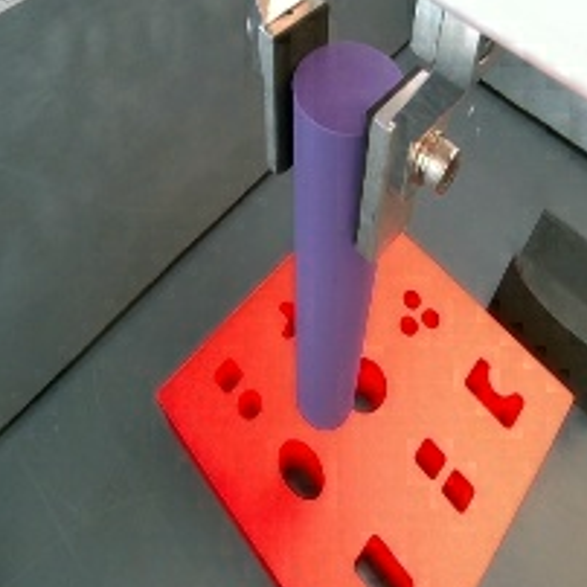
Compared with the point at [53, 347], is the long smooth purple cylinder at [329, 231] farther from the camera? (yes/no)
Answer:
no
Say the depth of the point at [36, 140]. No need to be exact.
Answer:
Depth: 15 inches.
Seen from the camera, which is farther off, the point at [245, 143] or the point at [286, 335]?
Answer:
The point at [245, 143], it's more distant.
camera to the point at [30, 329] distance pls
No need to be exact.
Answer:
That's 15 inches.
